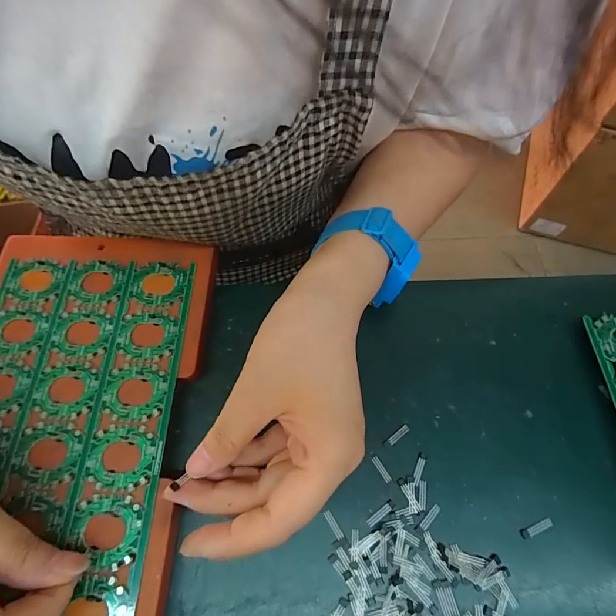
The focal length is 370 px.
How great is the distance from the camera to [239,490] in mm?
163

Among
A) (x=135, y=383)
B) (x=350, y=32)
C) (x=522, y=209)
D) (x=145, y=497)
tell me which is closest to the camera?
(x=350, y=32)

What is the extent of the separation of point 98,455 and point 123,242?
0.136 meters

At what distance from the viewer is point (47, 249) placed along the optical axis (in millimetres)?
247

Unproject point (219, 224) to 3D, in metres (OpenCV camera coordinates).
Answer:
(-0.050, -0.047, 0.209)

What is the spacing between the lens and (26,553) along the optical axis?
0.153 metres

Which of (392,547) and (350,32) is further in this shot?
(392,547)

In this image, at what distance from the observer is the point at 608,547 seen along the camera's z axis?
18.1 cm

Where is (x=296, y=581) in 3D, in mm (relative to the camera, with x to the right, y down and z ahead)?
(-6, 137, 179)

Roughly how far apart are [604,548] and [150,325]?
271mm

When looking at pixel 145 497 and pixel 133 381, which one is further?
pixel 133 381

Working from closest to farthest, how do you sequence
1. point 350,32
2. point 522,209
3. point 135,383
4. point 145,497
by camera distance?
1. point 350,32
2. point 145,497
3. point 135,383
4. point 522,209

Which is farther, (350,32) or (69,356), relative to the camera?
(69,356)

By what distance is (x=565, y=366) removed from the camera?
22.1 centimetres

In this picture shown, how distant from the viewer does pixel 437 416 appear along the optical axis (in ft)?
0.698

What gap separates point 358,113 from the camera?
179 mm

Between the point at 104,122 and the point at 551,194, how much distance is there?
116.7 centimetres

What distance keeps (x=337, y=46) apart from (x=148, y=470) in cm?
21.7

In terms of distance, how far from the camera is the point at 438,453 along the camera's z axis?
0.205 metres

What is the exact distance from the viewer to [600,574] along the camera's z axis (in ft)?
0.581

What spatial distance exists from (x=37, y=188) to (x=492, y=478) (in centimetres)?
27.5

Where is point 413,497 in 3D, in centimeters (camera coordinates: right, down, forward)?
(5.6, 10.2, 19.5)

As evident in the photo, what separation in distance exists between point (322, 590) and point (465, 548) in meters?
0.076
